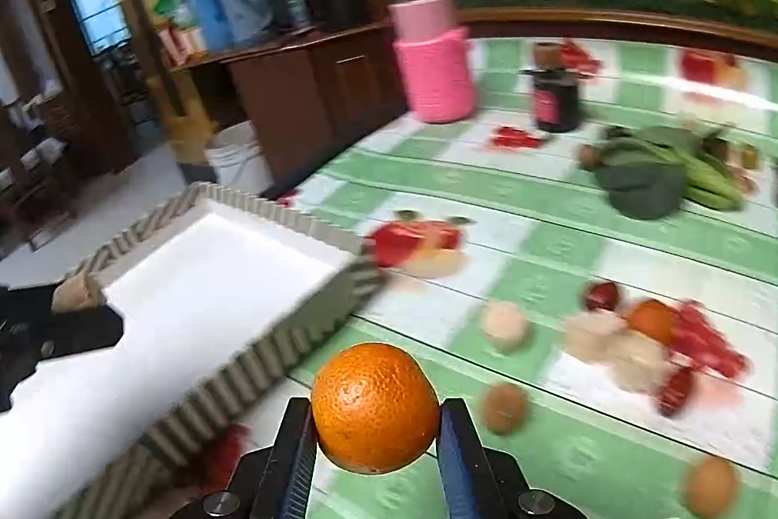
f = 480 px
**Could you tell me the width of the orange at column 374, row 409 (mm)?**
Best guess: 31 millimeters.

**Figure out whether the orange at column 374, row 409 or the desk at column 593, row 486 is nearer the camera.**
The orange.

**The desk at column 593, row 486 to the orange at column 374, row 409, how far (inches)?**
Straight line: 5.6 inches.

